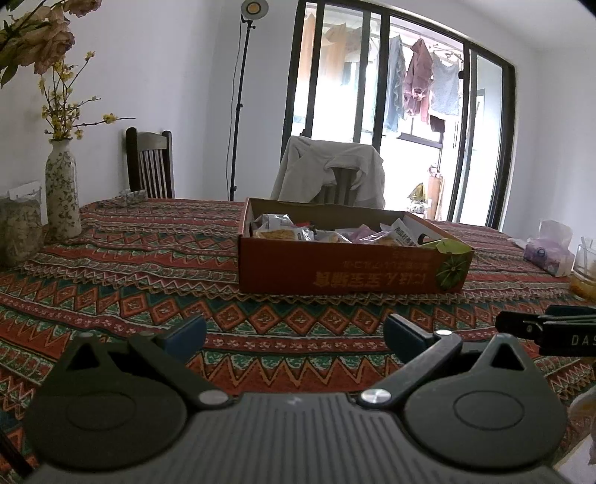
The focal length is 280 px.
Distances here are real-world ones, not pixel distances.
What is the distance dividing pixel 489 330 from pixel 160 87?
135.3 centimetres

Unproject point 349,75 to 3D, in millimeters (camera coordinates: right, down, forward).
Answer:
(494, -1608, 2207)

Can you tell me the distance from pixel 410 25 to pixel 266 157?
2.00 m

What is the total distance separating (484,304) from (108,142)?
1.02m

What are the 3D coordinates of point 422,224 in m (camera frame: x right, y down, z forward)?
(0.239, -0.044, 0.490)

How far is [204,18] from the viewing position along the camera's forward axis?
1.22 m

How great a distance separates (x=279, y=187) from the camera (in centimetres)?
136.0

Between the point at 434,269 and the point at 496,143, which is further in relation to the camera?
the point at 496,143

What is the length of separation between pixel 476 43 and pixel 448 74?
2.546 ft

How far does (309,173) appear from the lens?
1.31 m

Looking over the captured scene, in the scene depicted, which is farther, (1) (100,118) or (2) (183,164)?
(2) (183,164)

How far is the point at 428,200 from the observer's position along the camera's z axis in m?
3.87

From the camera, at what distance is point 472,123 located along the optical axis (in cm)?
207.2

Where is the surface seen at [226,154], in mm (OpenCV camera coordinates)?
(-504, -673, 1892)

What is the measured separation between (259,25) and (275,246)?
215.6 centimetres

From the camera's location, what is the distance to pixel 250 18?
133.2 cm

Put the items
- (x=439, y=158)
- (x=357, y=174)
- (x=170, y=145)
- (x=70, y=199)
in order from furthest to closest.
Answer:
(x=439, y=158)
(x=357, y=174)
(x=170, y=145)
(x=70, y=199)

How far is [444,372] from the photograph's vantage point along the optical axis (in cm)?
7.5

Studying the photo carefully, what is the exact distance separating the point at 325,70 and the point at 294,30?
0.49 meters

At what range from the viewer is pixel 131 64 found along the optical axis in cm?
68.0

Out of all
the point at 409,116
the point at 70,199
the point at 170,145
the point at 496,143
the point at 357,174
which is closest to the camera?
the point at 70,199

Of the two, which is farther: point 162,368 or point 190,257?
point 190,257

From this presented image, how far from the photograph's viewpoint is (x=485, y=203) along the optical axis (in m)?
2.46
